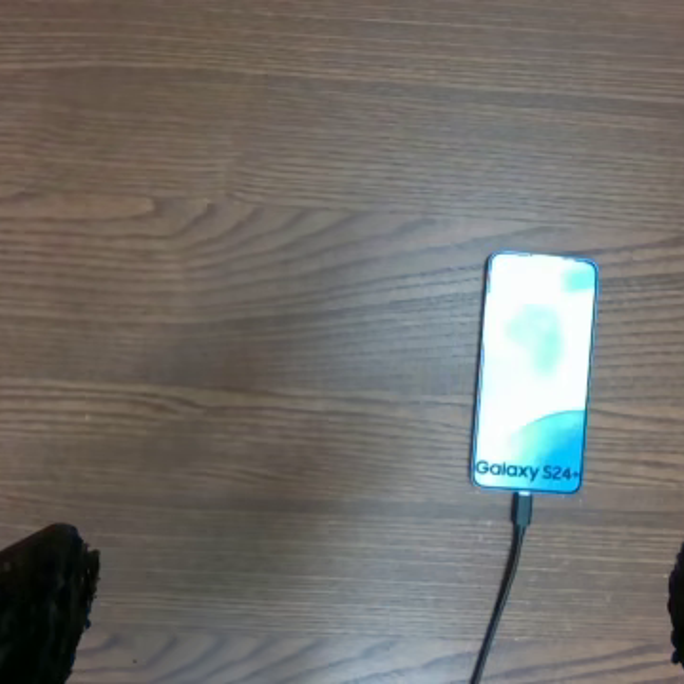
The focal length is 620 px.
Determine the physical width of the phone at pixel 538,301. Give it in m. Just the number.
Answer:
0.07
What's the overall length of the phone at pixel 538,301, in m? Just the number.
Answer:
0.16
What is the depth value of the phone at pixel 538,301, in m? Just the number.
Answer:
0.41
